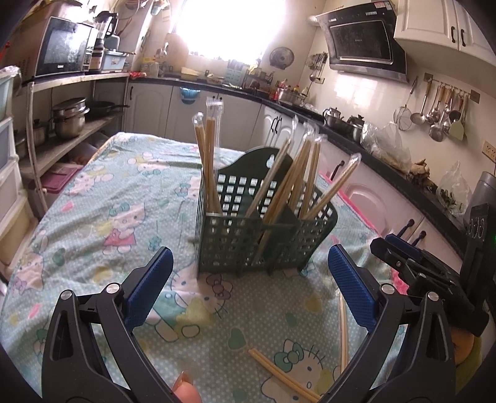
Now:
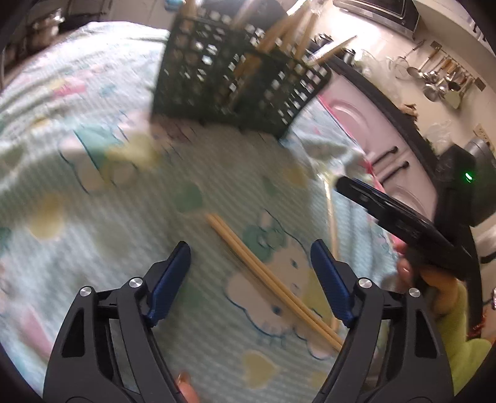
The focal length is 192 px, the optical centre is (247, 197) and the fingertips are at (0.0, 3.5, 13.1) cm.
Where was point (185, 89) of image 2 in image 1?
[221, 257]
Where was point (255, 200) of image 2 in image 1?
[281, 333]
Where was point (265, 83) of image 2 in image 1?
[283, 243]
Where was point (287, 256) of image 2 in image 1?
[304, 365]
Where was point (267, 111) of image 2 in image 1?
[288, 255]
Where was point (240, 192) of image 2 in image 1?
[270, 330]
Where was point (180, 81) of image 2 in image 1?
[216, 253]
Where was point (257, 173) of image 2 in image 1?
[281, 313]
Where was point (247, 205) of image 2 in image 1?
[275, 338]
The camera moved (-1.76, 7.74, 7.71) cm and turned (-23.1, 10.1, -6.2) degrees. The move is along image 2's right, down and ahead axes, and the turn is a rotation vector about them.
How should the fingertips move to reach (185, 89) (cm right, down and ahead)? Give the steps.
Same point in image 1: (221, 257)
Lens distortion: too large to triangulate
Depth ~ 15.2 cm
Right of the camera ~ -5.8 cm
Down from the camera ~ -10.1 cm
Offset = (right, down, depth) - fingertips = (-5.8, -10.1, 15.2) - (0.0, 3.5, 13.1) = (-5.8, -13.6, 2.1) cm
Between the fingers? no
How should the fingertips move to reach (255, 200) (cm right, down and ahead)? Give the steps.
Same point in image 1: (281, 333)
Lens distortion: too large to triangulate
Depth ~ 16.4 cm
Right of the camera = (x - centre x) * depth / focal length = (255 - 247) * 16.4 / 192 = 0.7 cm
Down from the camera = (y - centre y) * depth / focal length = (200 - 197) * 16.4 / 192 = 0.3 cm
Offset = (right, down, depth) - fingertips = (0.7, 0.3, 16.4) - (0.0, 3.5, 13.1) = (0.7, -3.2, 3.3) cm
Between the fingers? no
